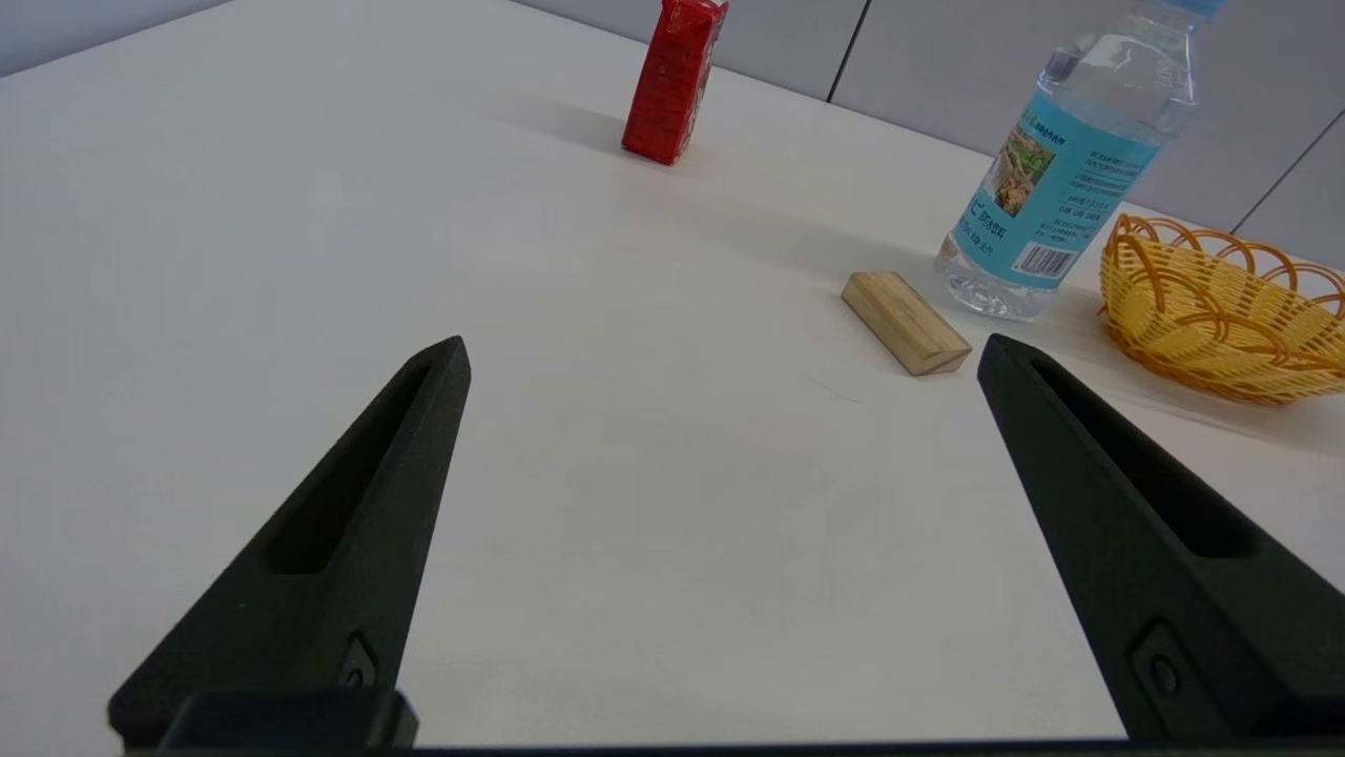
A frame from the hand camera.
### If the bottle @ column 1109, row 108 were mistakenly moved to exactly where the wooden block @ column 889, row 306 is, would it shift to the left or right?
A. right
B. left
B

### If the wooden block @ column 889, row 306 and the bottle @ column 1109, row 108 exchange spots in this image, where does the bottle @ column 1109, row 108 sit relative to the wooden block @ column 889, row 306, left or right?
A. left
B. right
A

